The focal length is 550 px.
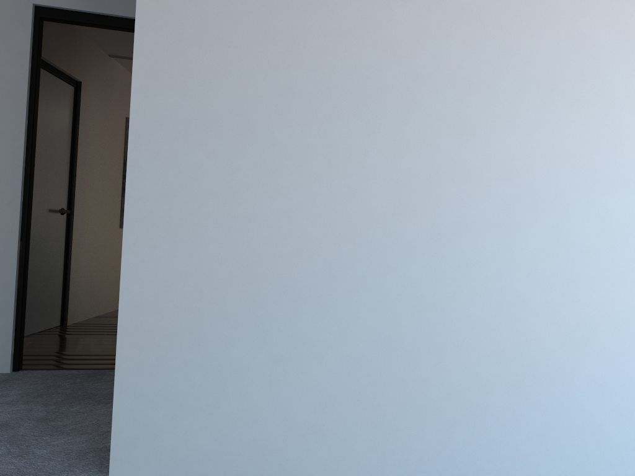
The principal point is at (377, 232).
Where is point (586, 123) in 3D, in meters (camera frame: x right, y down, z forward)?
(0.76, -0.40, 1.98)

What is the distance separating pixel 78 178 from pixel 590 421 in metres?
4.48

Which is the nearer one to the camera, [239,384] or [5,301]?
[239,384]

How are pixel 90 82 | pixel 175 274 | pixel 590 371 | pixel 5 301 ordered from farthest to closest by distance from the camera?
pixel 90 82 → pixel 5 301 → pixel 590 371 → pixel 175 274

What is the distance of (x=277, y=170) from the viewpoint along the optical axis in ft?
6.17

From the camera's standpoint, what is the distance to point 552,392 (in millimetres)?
1956

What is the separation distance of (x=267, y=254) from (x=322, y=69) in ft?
2.20

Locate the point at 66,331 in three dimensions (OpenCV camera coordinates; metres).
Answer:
(-2.48, 0.79, 4.35)

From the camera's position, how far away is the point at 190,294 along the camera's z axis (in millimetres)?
1849

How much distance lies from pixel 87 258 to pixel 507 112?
4383 millimetres

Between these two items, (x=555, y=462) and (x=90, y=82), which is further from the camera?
(x=90, y=82)

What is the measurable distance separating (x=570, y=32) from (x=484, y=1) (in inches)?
13.2

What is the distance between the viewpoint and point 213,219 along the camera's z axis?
1859 millimetres

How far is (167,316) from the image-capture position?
1.84 meters

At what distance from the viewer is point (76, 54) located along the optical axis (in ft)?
15.0

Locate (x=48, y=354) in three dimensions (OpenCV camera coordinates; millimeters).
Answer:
(-2144, 793, 3555)

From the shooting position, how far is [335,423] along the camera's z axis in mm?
1884

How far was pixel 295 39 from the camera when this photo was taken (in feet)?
6.21

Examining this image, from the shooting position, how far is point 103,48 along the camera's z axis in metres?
5.03

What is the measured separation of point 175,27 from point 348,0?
60cm

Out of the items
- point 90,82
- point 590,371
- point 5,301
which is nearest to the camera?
point 590,371

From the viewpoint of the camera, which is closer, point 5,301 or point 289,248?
point 289,248

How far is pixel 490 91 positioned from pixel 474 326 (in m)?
0.84
